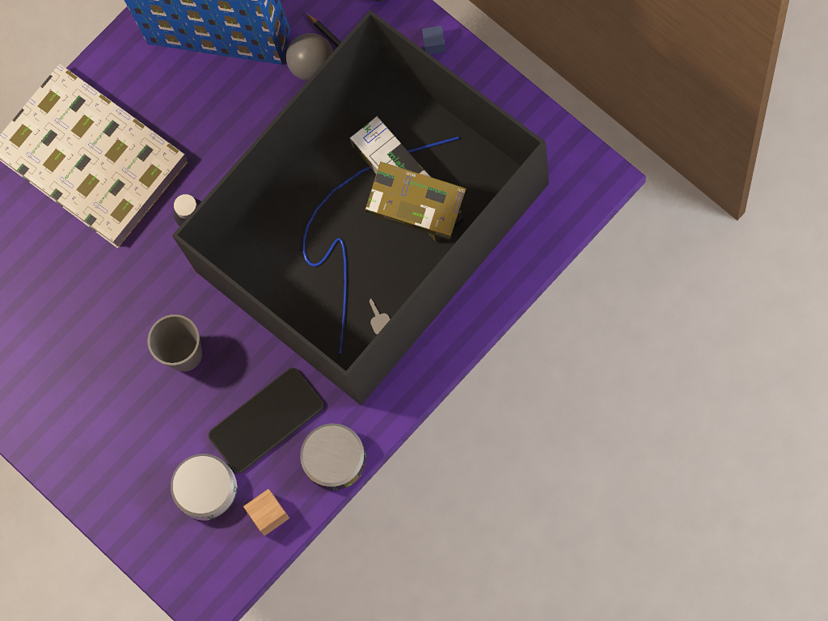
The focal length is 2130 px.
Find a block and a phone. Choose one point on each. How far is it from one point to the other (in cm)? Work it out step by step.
Block: at (266, 512), depth ≈ 279.8 cm
Phone: at (266, 420), depth ≈ 286.4 cm
Offset across the image ≈ 11.8 cm
Depth offset = 286.4 - 279.8 = 6.6 cm
Straight-line distance = √(offset across the image² + depth offset²) = √(11.8² + 6.6²) = 13.5 cm
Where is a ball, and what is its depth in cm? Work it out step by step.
Location: (307, 54)
Edge pixels: (290, 71), (321, 36)
Size in pixels = √((321 - 290)² + (71 - 36)²) = 47 px
True size ≈ 6.4 cm
Depth = focal length × true size / size in pixels = 2130 × 6.4 / 47 = 290.0 cm
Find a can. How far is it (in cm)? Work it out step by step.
Location: (333, 456)
Edge pixels: (318, 427), (347, 486)
Size in pixels = √((347 - 318)² + (486 - 427)²) = 66 px
True size ≈ 8.8 cm
Depth = focal length × true size / size in pixels = 2130 × 8.8 / 66 = 284.0 cm
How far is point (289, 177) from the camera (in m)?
2.957
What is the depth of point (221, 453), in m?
2.858
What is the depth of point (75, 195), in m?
2.947
